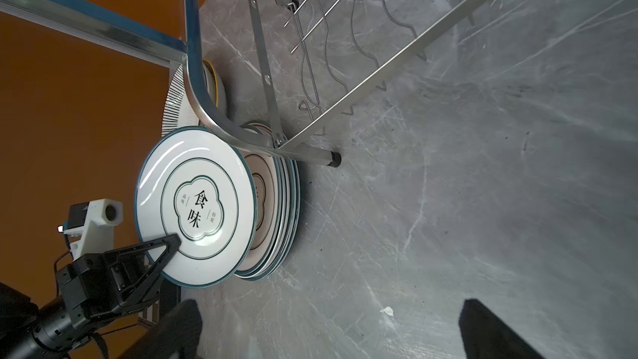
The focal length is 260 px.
Q1. what sideways move puts the gripper in line with the plate at pixel (195, 194)?
A. right: 181 millimeters
B. left: 181 millimeters
A1. B

Q2. The plate at pixel (195, 194) is how far from the camera?
A. 62 millimeters
B. 109 millimeters
C. 190 millimeters
D. 332 millimeters
A2. D

